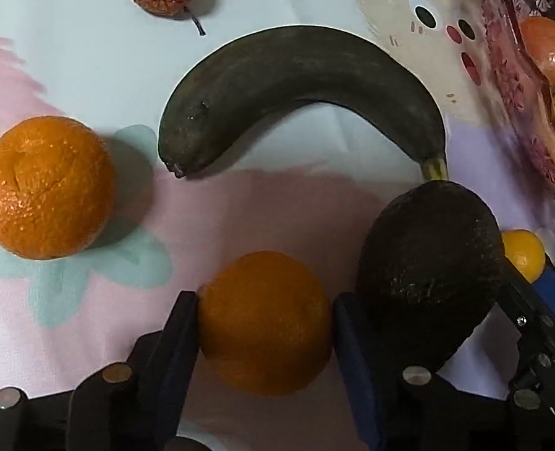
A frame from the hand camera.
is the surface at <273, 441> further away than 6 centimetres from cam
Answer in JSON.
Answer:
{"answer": true}
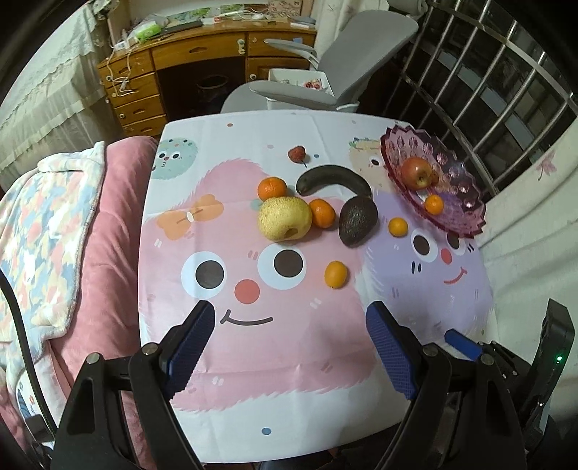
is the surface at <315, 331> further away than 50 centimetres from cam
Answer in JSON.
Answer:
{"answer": false}
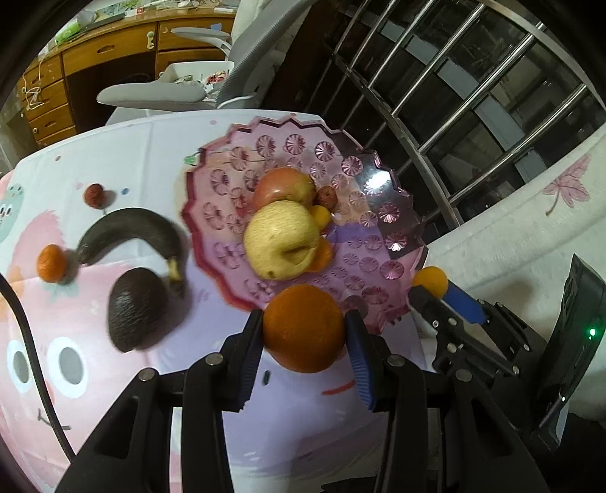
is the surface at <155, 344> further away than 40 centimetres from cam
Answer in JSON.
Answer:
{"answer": false}
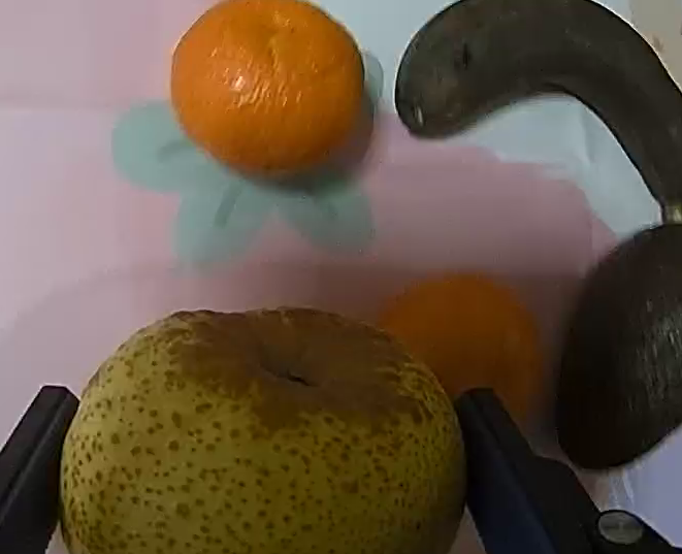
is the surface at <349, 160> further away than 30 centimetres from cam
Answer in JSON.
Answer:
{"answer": false}
